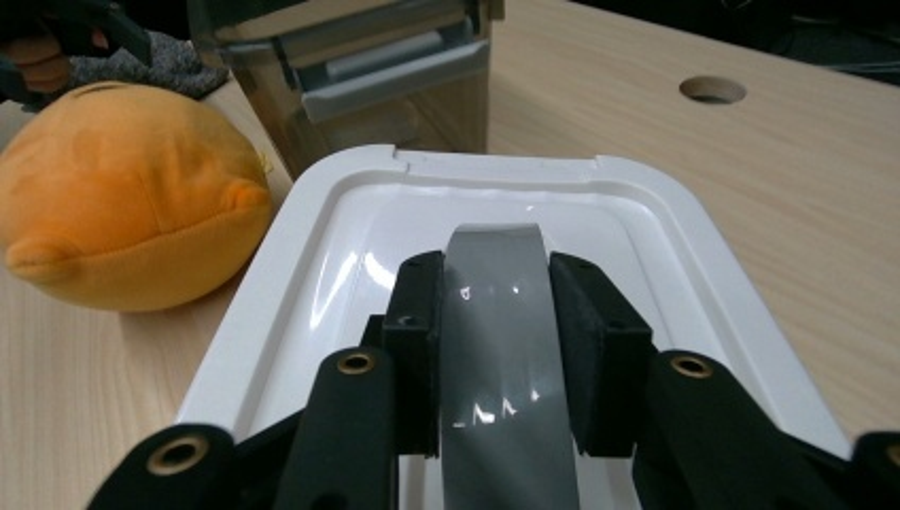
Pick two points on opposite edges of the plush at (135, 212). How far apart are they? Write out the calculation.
True size ≈ 11.9 cm
Opposite edges: (135, 86), (135, 309)
Apparent size = 309 - 86 = 223 px
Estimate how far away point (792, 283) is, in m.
0.234
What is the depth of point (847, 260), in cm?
24.0
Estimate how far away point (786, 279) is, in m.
0.236
